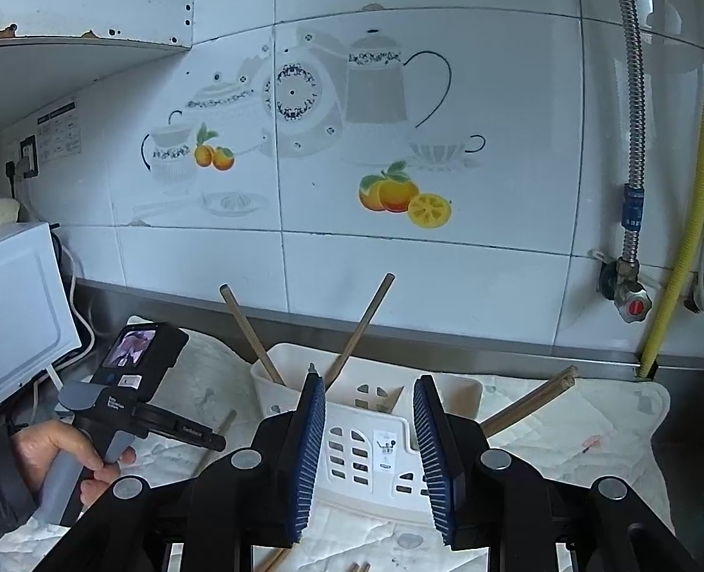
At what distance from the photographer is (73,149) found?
0.55 meters

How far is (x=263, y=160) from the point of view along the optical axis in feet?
1.46

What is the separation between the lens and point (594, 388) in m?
0.37

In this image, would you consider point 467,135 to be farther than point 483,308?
No

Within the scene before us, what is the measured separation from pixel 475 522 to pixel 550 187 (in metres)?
0.37

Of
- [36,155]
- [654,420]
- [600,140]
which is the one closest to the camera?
[600,140]

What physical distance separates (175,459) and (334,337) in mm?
248

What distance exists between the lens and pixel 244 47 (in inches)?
15.62

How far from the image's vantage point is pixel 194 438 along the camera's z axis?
0.32 meters

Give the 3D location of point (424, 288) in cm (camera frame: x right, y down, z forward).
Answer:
(8.1, 0.3, 44.1)

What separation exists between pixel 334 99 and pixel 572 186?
0.27 metres

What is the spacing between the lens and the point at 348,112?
1.288 feet

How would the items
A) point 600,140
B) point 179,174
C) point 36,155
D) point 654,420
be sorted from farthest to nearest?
point 36,155
point 179,174
point 654,420
point 600,140

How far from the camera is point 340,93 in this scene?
1.270 ft

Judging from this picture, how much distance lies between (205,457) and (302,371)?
173 millimetres

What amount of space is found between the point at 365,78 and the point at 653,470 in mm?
556

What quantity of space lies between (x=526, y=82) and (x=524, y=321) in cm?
25.8

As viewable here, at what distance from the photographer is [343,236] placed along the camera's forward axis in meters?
0.45

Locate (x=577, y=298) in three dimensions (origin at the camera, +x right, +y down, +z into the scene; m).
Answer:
(0.246, 0.013, 0.384)

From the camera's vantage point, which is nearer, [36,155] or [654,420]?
[654,420]

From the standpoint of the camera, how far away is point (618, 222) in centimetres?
33.9

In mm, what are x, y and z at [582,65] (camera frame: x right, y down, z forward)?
(224, -217, 294)

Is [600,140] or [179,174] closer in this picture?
[600,140]
